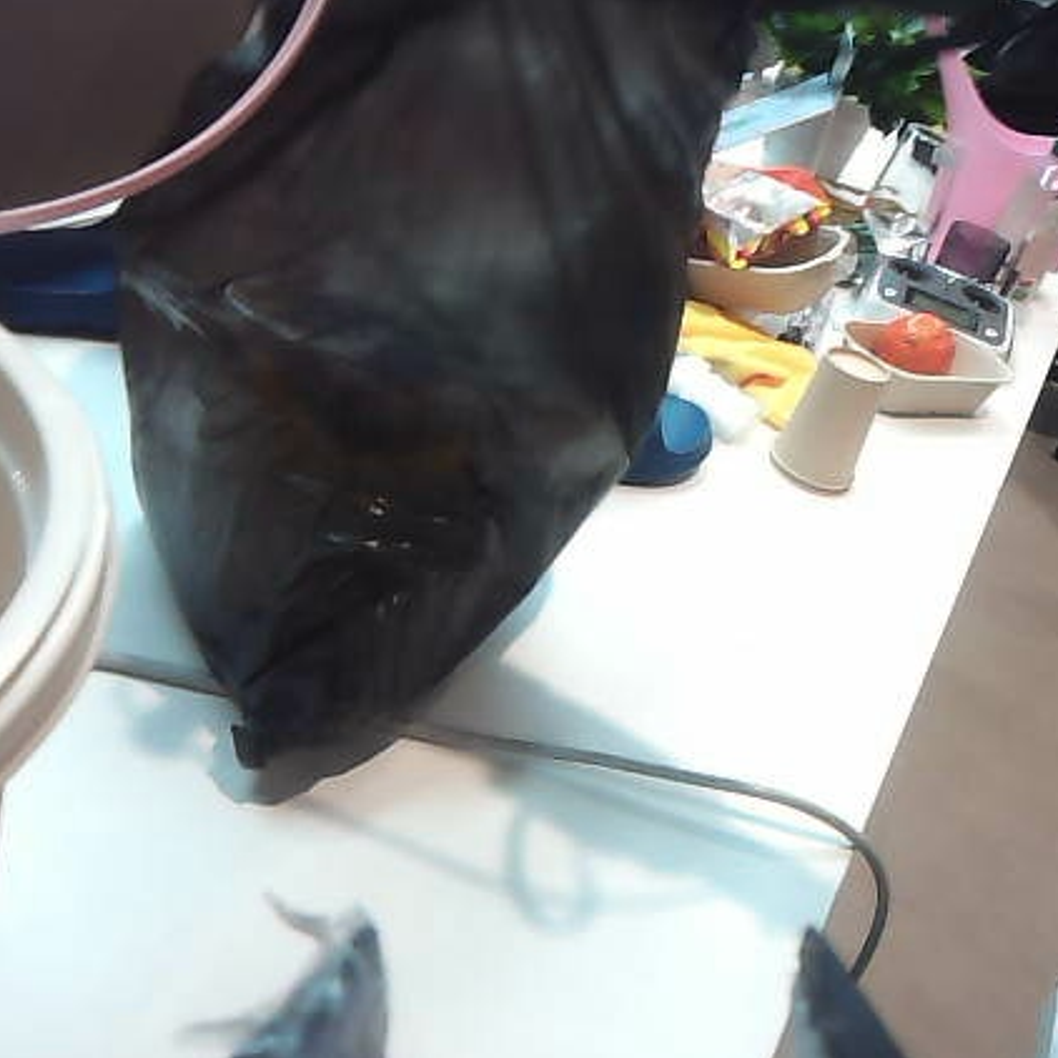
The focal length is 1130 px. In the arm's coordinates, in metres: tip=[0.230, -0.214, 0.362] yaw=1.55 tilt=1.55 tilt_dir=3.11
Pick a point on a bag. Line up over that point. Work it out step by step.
Bag: at (427, 359)
Spot straight below the gripper: below the image
Error right in the image: about -0.074 m
Error up in the image: about 0.360 m
Image right, in the arm's axes = (cos(yaw), sin(yaw)) = (cos(1.55), sin(1.55)) = (0.021, 1.000)
Image up, in the arm's axes = (-sin(yaw), cos(yaw)) = (-1.000, 0.021)
Move = error right * image right + error up * image up = -0.074 * (0.021, 1.000) + 0.360 * (-1.000, 0.021) = (-0.362, -0.066) m
Goal = tip + move = (0.230, -0.214) + (-0.362, -0.066) = (-0.132, -0.280) m
Length of the move = sqrt((-0.362)^2 + (-0.066)^2) = 0.368 m
Already lined up (within 0.02 m)? 0.368 >= 0.02, so no
